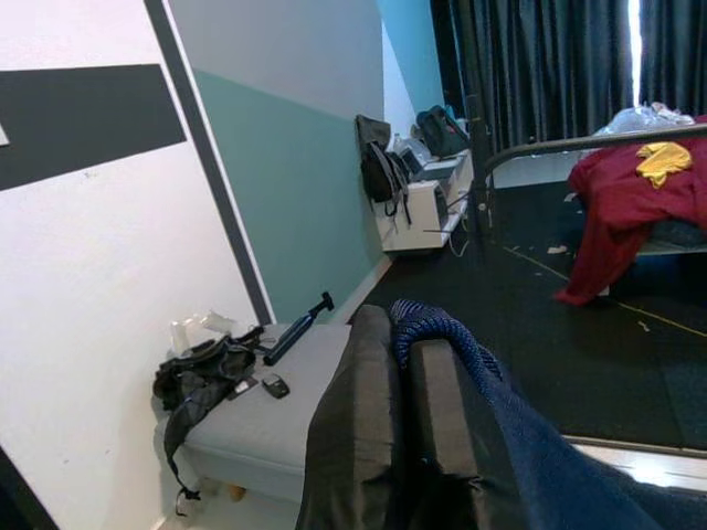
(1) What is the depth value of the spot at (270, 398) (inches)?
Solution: approx. 42.3 inches
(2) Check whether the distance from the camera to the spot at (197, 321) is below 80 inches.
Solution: yes
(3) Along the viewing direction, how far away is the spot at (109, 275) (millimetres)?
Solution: approx. 1016 millimetres
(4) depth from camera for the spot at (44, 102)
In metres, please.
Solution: approx. 0.912 metres
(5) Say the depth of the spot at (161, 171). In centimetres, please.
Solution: approx. 114.7 centimetres
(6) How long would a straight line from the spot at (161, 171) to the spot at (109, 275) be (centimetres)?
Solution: approx. 30.1 centimetres
